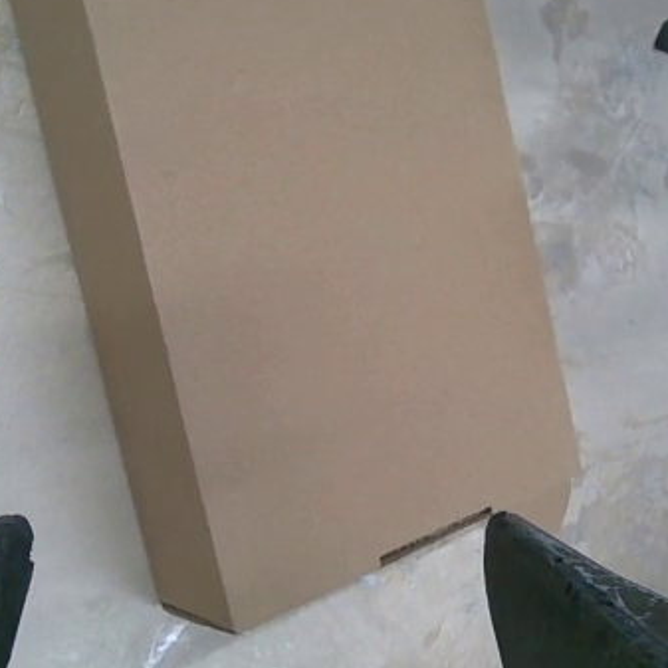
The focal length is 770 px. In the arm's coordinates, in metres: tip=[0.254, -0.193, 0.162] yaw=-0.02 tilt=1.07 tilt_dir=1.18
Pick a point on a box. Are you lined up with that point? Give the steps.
Box: at (270, 100)
Spot straight below the gripper: (40, 522)
Gap right in the image ≈ 0.050 m
Gap up in the image ≈ 0.140 m
Image right, in the arm's axes = (cos(yaw), sin(yaw)) = (cos(-0.02), sin(-0.02)) = (1.000, -0.020)
Image up, in the arm's axes = (-sin(yaw), cos(yaw)) = (0.020, 1.000)
Move = gap right × image right + gap up × image up = 0.050 × (1.000, -0.020) + 0.140 × (0.020, 1.000) = (0.053, 0.139) m
Target = tip + move = (0.254, -0.193) + (0.053, 0.139) = (0.307, -0.054) m
Distance to move = √(0.053² + 0.139²) = 0.149 m
Lined up (within 0.02 m)? 0.149 ≥ 0.02, so no
